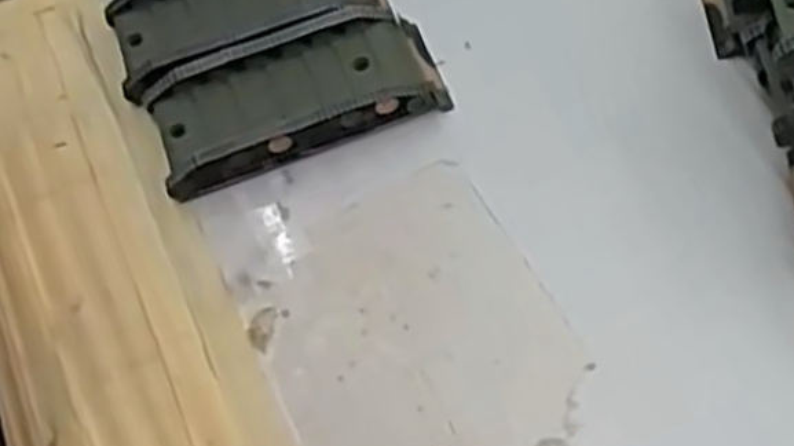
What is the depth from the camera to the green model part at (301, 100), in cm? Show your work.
Opposite edges: (163, 145), (428, 52)
Actual size across the view ≈ 9.7 cm
Size in pixels = sqrt((428 - 163)^2 + (145 - 52)^2) = 281 px
Focal length ≈ 1050 px
Depth = focal length * actual size / size in pixels = 1050 * 9.7 / 281 = 36.2 cm
